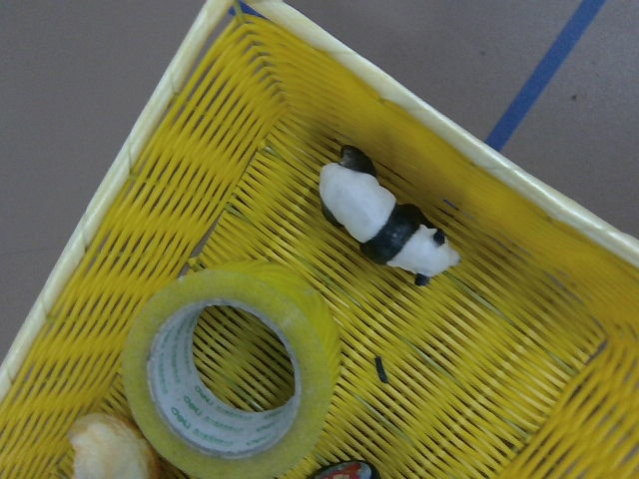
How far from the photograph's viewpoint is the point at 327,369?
0.750ft

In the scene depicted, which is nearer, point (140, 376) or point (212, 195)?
point (140, 376)

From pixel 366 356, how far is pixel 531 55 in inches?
7.65

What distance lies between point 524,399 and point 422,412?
5.6 centimetres

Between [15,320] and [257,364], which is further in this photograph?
[15,320]

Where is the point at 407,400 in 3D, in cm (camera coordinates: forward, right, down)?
(26.9, 5.1, 9.5)

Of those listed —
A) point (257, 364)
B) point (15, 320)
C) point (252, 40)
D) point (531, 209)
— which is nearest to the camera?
point (531, 209)

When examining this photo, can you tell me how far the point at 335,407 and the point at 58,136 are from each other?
253 mm

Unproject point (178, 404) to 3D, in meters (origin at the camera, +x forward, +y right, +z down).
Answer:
(0.259, -0.080, 0.094)

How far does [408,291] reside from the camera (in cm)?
26.5

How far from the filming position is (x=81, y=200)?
1.009 feet

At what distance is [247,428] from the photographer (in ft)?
0.87

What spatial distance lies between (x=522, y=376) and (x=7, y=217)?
346 millimetres

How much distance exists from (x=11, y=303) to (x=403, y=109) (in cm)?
29.7

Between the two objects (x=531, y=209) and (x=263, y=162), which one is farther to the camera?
(x=263, y=162)

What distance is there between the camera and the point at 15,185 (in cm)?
31.5

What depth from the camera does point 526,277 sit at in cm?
25.2

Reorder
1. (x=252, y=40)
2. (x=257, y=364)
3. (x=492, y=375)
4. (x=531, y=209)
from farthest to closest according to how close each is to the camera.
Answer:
(x=257, y=364) → (x=492, y=375) → (x=252, y=40) → (x=531, y=209)

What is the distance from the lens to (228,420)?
273 millimetres

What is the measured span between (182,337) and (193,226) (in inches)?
2.63

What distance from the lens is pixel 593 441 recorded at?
223 mm

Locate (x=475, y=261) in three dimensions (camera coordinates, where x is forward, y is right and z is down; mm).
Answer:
(258, 87, 13)

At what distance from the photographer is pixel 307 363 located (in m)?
0.23
